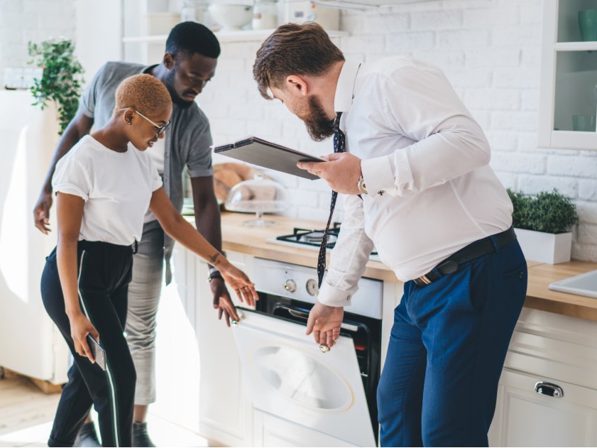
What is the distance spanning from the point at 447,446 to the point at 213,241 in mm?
1196

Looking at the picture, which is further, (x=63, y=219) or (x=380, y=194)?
(x=63, y=219)

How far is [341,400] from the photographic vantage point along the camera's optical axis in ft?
7.97

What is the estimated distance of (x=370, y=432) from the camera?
2.42 meters

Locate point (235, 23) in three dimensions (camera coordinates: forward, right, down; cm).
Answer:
(326, -26, -84)

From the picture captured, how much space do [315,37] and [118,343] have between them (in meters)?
1.07

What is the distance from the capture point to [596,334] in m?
2.01

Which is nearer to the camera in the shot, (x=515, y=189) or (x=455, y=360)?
(x=455, y=360)

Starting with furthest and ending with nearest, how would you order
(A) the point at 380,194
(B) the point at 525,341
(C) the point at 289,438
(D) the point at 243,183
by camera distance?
(D) the point at 243,183 → (C) the point at 289,438 → (B) the point at 525,341 → (A) the point at 380,194

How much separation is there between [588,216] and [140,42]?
7.50 feet

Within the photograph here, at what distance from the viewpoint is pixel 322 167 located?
5.65 feet

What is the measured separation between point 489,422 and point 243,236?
4.14 ft

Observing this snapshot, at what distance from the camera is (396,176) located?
5.41 ft

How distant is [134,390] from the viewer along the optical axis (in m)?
2.32

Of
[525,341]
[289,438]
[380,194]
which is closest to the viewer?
[380,194]

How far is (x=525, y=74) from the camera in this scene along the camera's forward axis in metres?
2.68

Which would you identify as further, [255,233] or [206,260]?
[255,233]

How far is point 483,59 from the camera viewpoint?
278cm

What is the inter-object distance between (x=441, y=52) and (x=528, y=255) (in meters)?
0.83

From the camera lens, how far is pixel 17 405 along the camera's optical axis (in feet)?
11.5

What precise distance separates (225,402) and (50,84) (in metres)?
1.57

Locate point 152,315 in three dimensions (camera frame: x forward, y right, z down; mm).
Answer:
(2908, -545, 343)

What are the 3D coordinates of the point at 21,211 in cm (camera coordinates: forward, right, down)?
(347, -124, -6)
